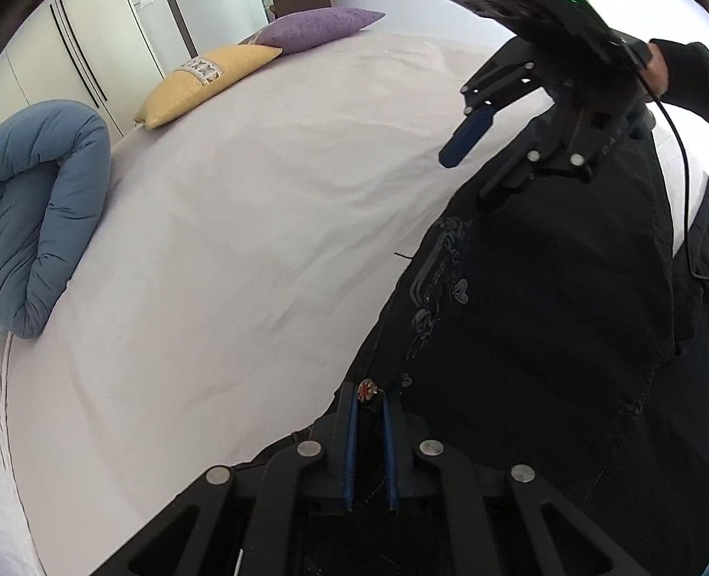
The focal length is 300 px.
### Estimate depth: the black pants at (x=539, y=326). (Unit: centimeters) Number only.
15.3

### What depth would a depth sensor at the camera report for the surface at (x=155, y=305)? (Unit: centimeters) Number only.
26.7

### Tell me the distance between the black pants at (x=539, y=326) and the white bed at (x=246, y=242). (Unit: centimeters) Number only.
25.0

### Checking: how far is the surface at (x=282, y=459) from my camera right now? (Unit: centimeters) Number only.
6.9

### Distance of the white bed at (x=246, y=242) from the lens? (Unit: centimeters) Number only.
27.1

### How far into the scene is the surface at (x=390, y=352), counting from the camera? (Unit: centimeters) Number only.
11.8

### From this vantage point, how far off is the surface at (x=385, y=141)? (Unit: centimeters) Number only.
32.7

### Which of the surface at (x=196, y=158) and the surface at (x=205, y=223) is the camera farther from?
surface at (x=196, y=158)

